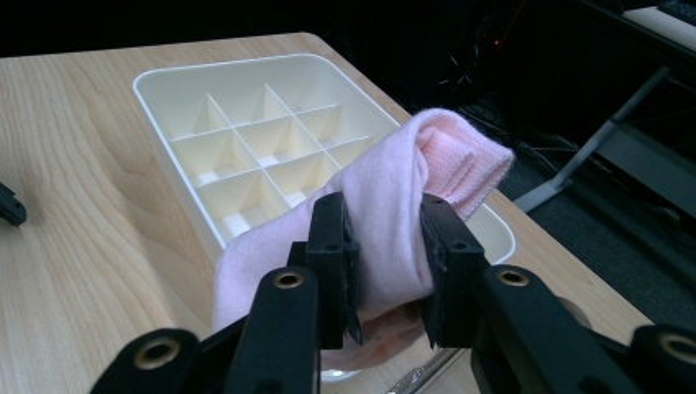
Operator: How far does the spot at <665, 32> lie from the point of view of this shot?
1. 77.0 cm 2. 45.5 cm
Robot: 1
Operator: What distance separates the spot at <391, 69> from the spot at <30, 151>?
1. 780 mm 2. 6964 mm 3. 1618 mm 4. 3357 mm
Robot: 3
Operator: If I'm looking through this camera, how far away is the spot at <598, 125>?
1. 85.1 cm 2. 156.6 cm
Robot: 2
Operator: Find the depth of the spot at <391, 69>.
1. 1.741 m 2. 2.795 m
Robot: 1
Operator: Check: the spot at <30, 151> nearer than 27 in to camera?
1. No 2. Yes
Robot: 2
